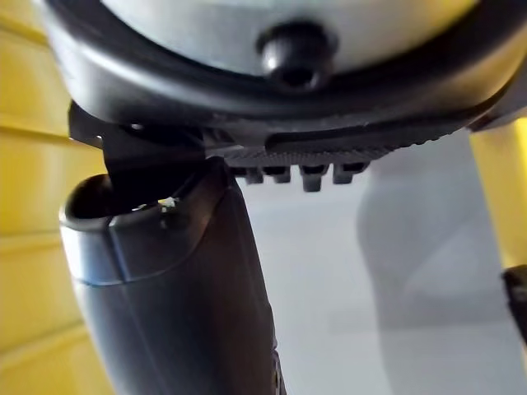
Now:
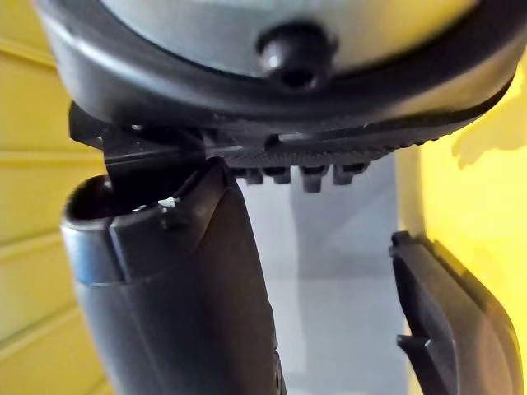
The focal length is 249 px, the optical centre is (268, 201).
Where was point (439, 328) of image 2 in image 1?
out of view
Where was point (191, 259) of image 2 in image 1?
on the gripper
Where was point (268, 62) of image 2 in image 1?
moved
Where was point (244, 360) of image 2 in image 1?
on the gripper
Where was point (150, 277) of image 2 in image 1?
on the gripper
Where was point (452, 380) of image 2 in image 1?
out of view
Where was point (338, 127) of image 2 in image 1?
on the gripper
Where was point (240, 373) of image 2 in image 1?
on the gripper
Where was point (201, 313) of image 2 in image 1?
on the gripper
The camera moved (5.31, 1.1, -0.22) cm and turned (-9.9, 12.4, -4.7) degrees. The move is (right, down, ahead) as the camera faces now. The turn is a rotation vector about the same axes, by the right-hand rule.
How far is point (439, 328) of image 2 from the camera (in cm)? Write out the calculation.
In image 1: out of view, so can't triangulate
Depth ≈ 17.4 cm
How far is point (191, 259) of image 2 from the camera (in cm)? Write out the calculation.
In image 1: it moves with the camera, so can't triangulate
Depth ≈ 5.8 cm
